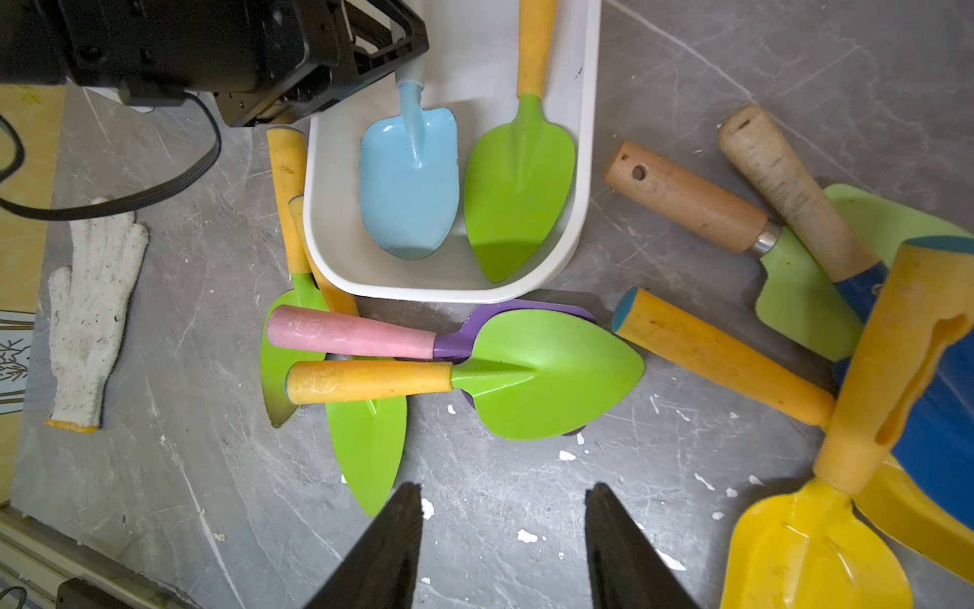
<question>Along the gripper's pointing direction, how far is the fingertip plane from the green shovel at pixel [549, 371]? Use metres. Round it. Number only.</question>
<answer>0.11</answer>
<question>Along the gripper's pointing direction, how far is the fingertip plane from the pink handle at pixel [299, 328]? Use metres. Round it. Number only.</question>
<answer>0.12</answer>
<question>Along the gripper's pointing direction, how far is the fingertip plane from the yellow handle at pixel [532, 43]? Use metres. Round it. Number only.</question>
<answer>0.18</answer>
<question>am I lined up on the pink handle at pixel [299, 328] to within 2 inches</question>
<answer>nope</answer>
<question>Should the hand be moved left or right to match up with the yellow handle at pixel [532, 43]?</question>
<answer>right</answer>
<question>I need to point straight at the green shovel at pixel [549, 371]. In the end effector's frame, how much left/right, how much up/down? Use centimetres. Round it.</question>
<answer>3 right, 4 down</answer>
